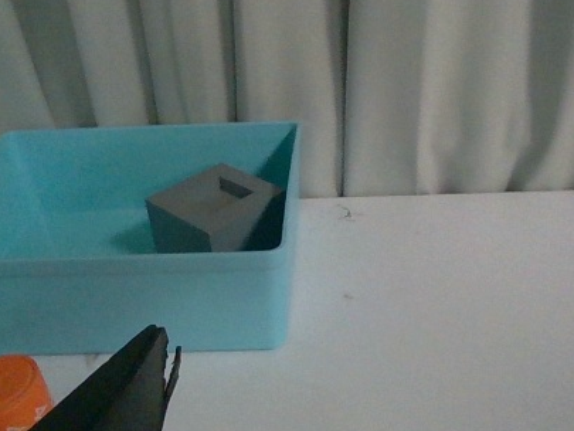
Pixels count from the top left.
Question: how much to move the arm left or right and up or down so it lines up with the orange cylinder at (x=3, y=396)
Measure in millimetres.
Answer: left by 190 mm; down by 182 mm

Question: How much more forward travel do the fingers need to be level with the orange cylinder at (x=3, y=396), in millimetres?
Answer: approximately 142 mm

